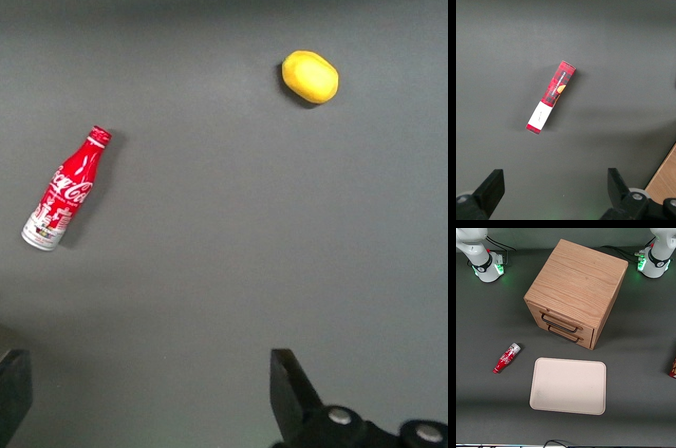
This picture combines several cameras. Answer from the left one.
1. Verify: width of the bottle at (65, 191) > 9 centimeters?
Nope.
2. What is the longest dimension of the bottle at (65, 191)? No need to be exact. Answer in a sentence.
It comes to about 19 centimeters.
